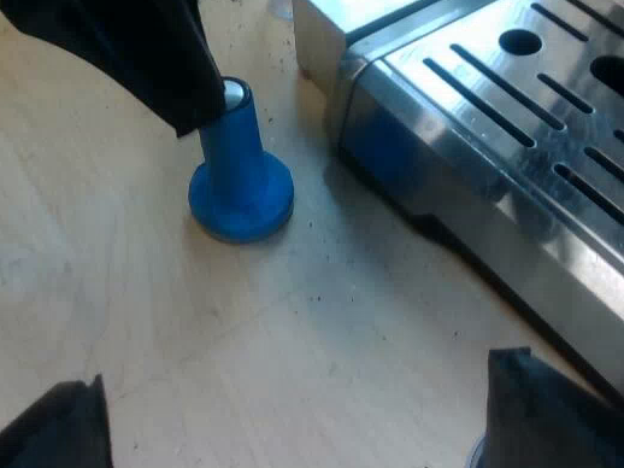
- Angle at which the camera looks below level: 52°
